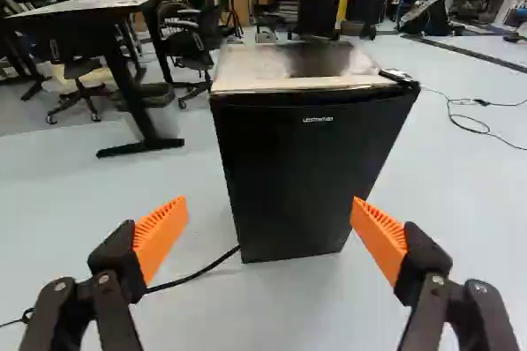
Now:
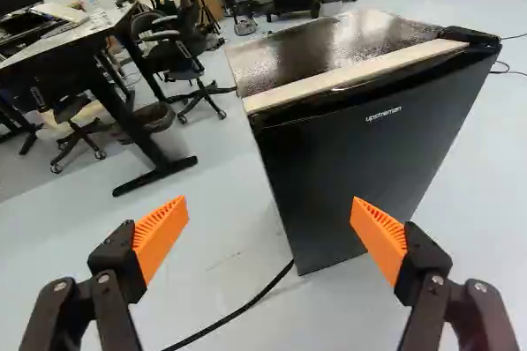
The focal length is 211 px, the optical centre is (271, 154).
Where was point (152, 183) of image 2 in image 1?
[136, 154]
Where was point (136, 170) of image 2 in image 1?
[124, 138]
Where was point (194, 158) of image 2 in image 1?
[182, 140]
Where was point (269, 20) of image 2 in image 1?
[289, 38]
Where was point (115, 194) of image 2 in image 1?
[98, 155]
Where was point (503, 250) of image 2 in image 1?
hidden
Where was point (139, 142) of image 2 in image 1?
[133, 113]
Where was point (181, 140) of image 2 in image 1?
[173, 121]
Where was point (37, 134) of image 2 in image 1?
[43, 85]
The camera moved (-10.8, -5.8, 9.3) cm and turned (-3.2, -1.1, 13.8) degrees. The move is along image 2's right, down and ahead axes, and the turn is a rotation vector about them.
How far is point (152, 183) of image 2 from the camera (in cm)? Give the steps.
Match in image 1: (136, 154)
Lens distortion: small
With the camera's turn undone = (136, 154) rotated by (3.2, 1.1, -13.8) degrees = (144, 174)
Parallax in y = 174 − 183 = -9 px, too small to triangulate
Estimated depth ≈ 139.9 cm
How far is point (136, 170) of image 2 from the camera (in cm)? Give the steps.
Match in image 1: (124, 138)
Lens distortion: small
With the camera's turn undone = (124, 138) rotated by (3.2, 1.1, -13.8) degrees = (129, 161)
Parallax in y = 161 − 170 = -9 px, too small to triangulate
Estimated depth ≈ 151.8 cm
